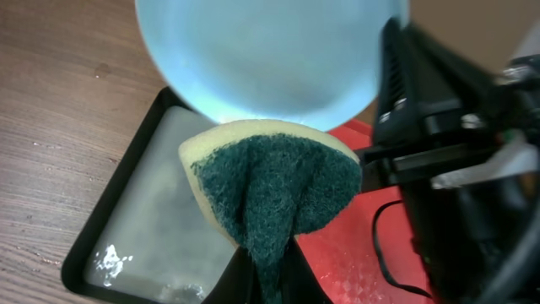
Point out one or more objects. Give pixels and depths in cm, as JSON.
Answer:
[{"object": "sponge", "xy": [274, 181], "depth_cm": 7.8}, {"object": "plate", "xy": [270, 59], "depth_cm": 22.7}, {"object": "grey tray", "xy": [145, 228], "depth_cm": 33.2}]

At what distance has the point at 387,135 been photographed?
0.15 m

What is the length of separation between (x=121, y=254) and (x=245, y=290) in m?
0.31

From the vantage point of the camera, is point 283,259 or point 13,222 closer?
point 283,259

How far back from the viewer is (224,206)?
3.07 inches

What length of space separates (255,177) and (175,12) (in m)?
0.18

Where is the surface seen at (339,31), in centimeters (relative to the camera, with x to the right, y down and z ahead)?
(5.1, -8.9, 20.0)

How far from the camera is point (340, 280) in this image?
14.99 inches

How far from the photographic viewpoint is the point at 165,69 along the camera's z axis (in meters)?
0.23

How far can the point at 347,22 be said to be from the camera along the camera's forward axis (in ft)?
0.64

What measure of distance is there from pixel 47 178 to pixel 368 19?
381 millimetres

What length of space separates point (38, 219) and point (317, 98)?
0.33 m

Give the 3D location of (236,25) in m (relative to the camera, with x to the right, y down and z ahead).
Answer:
(-0.027, -0.097, 0.209)

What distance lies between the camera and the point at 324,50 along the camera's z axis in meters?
0.21

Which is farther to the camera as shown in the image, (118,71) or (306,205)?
(118,71)

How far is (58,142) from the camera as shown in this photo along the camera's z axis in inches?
13.53

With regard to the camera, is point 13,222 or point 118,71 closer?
point 13,222

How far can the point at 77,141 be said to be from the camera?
0.35m
